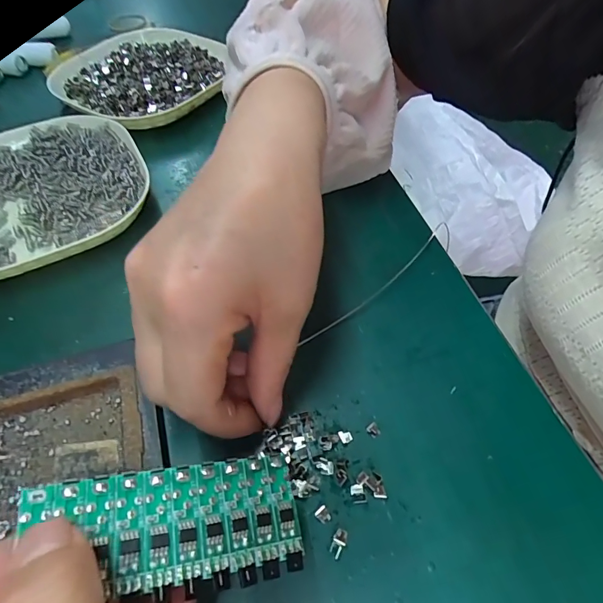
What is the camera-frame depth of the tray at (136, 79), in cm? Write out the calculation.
Opposite edges: (48, 91), (225, 47)
Physical span across the line of sight ≈ 16.1 cm
Apparent span = √((225 - 48)² + (91 - 47)²) = 182 px
Focal length ≈ 410 px
Depth = focal length × physical span / apparent span = 410 × 16.1 / 182 = 36.3 cm
